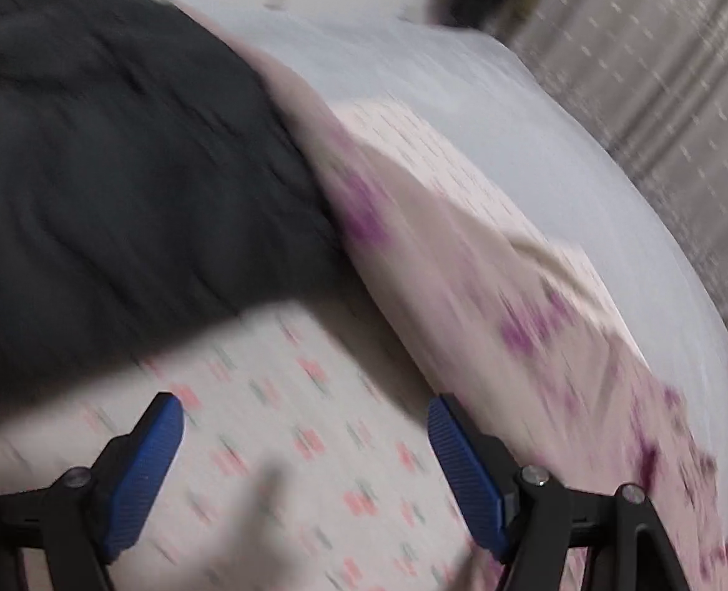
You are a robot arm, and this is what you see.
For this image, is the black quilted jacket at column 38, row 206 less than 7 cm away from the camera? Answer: No
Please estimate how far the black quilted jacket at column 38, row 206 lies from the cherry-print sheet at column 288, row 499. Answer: 17.9 cm
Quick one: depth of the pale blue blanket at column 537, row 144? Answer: 66.0 cm
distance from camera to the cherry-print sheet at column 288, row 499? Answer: 17.6 cm
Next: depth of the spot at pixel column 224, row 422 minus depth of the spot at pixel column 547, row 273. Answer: -20.2 cm
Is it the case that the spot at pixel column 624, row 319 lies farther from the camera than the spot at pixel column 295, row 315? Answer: Yes
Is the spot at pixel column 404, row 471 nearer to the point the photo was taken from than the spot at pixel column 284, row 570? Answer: No
